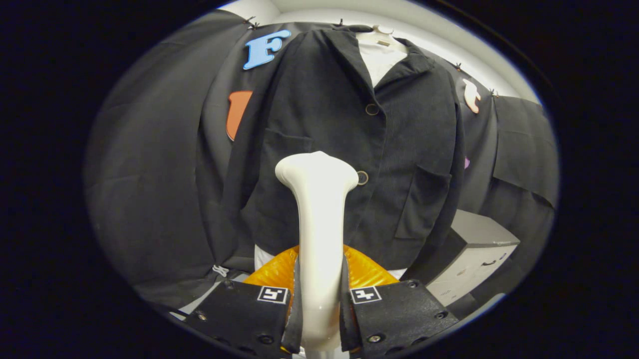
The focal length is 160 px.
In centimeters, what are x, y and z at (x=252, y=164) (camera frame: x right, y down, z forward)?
(-12.4, -3.5, 25.7)

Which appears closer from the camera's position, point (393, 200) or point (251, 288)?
point (251, 288)

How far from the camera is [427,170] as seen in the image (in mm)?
237

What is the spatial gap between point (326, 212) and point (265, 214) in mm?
152

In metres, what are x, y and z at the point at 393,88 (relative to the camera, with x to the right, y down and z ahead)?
(0.118, -0.184, 0.210)

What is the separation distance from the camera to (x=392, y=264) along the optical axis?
257mm

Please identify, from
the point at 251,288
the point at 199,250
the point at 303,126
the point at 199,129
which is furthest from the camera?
the point at 199,250

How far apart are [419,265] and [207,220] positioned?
3.423ft

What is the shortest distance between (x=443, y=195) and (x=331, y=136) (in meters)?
0.242

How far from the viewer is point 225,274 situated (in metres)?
0.900

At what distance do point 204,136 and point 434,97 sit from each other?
0.864 m

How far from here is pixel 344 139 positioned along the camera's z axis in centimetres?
22.9

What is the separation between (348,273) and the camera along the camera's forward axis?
0.294 ft

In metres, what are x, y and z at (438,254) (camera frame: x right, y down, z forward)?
(0.294, 0.213, 0.292)

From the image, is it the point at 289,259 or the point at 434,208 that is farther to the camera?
the point at 434,208

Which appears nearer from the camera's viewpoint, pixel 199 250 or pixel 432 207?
pixel 432 207

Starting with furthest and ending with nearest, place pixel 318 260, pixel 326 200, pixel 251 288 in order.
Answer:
pixel 326 200, pixel 318 260, pixel 251 288

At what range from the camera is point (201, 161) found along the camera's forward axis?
616 mm

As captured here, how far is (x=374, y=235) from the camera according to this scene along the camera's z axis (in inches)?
9.96

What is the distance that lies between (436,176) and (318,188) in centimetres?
23.4

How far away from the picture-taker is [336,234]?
119 millimetres

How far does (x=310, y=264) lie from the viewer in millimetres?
102

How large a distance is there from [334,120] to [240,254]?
1.254 metres
